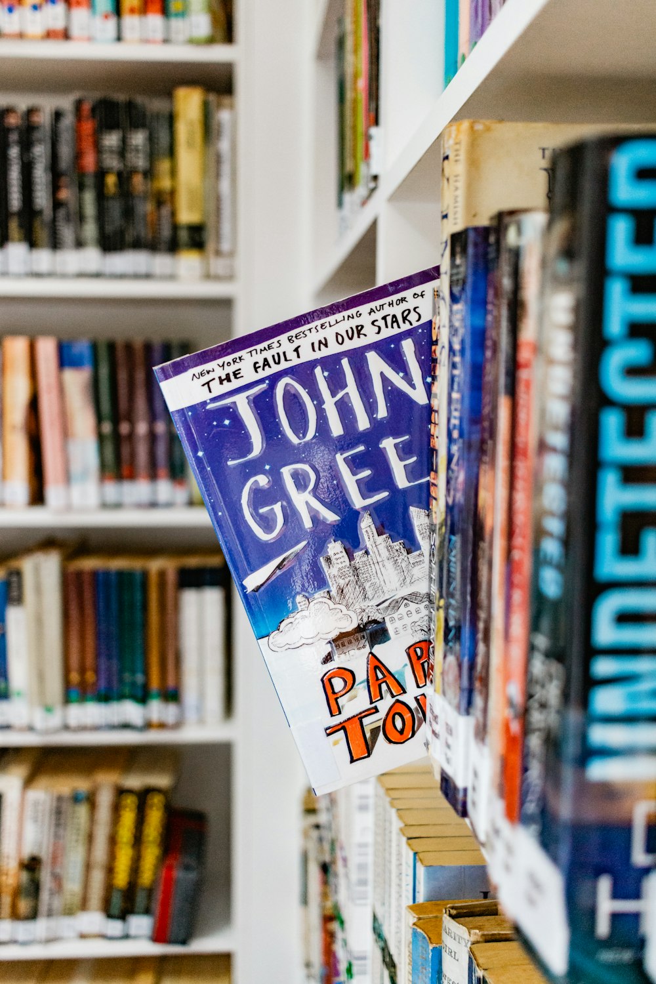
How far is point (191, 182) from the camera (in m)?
1.56
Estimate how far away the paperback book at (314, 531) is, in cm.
51.1
